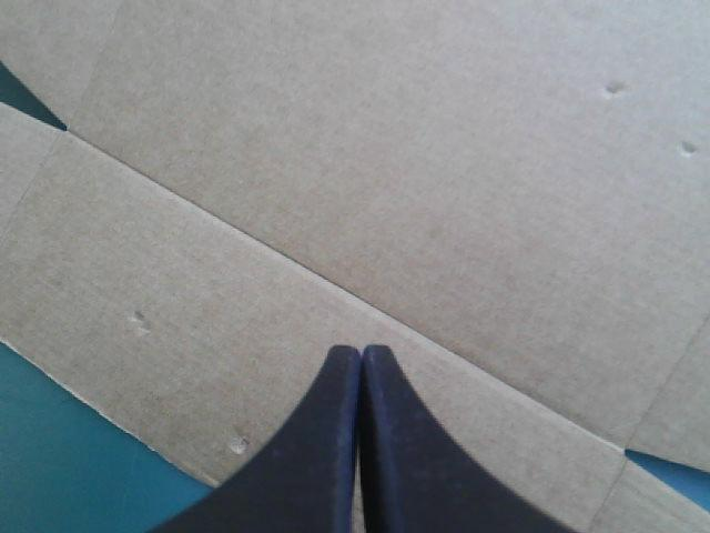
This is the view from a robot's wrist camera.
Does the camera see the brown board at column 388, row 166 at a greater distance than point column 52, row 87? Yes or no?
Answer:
no
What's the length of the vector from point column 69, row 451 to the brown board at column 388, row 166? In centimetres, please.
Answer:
approximately 19.3 centimetres
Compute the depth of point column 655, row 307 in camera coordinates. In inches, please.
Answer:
approximately 8.2 inches
